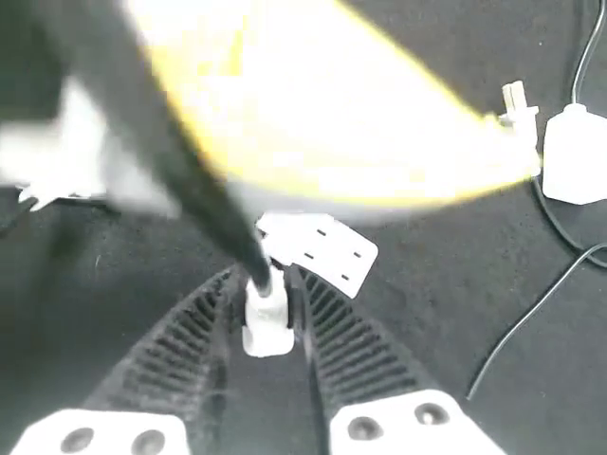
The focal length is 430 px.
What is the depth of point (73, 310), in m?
0.19
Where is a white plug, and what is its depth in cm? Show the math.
Location: (266, 327)
Opposite edges: (245, 314), (287, 308)
Apparent size = √((287 − 245)² + (314 − 308)²) = 42 px
Physical size ≈ 1.2 cm
Depth = focal length × physical size / apparent size = 430 × 1.2 / 42 = 12.3 cm
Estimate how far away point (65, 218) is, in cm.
19.3
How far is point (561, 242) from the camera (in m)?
0.25
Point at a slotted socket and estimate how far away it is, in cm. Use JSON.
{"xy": [318, 248], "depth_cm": 21.2}
